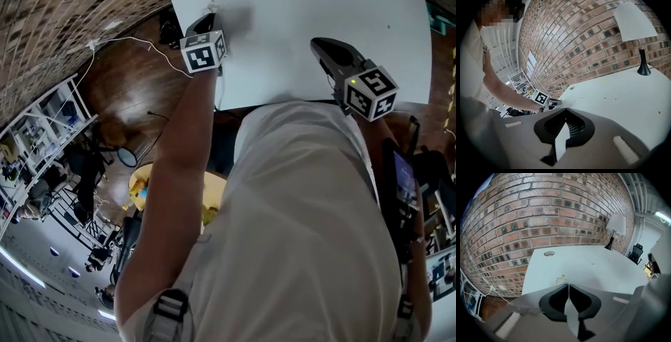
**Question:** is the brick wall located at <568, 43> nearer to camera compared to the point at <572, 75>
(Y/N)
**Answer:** Y

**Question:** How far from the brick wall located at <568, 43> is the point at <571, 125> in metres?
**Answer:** ~0.527m

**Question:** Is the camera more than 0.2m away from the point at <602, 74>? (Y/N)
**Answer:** Y

